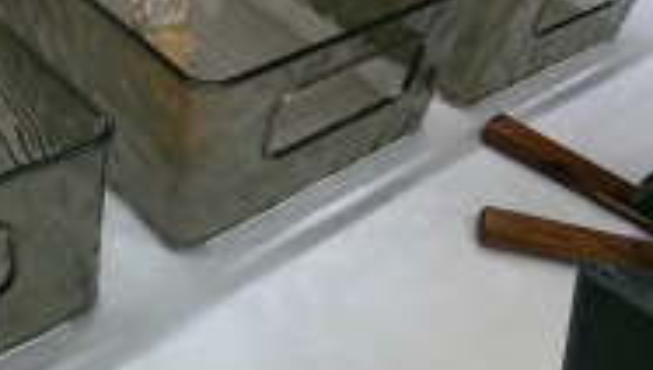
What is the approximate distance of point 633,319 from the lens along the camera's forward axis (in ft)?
0.289

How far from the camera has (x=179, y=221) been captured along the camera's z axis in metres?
0.268

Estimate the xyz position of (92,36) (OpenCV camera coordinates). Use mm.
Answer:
(-81, -51, 257)

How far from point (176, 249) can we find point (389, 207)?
0.309 feet

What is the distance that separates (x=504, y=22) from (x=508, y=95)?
56 mm

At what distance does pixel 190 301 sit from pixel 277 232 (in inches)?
2.01

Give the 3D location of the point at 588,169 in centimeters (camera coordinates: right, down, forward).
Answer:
(11.4, -0.6, 35.6)

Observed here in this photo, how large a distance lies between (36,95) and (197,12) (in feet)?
0.604

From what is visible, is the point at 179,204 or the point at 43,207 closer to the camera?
the point at 43,207

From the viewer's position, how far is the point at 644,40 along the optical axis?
48.4 cm

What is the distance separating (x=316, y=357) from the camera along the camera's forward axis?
10.16 inches

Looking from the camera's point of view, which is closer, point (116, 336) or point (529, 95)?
point (116, 336)

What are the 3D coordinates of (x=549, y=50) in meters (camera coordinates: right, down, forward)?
(0.112, -0.067, 0.413)

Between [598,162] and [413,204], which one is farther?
[598,162]

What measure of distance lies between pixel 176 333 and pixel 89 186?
6.9 cm

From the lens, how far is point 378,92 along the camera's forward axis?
1.248 ft

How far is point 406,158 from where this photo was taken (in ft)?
1.152

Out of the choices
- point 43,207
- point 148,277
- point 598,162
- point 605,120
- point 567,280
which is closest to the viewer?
point 43,207

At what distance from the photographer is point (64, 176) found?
0.197 metres

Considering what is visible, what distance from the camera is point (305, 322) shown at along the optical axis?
0.268m

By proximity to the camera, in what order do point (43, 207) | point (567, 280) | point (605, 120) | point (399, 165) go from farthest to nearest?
point (605, 120) → point (399, 165) → point (567, 280) → point (43, 207)

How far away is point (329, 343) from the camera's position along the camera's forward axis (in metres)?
0.264

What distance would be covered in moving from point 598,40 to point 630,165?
10.1 centimetres
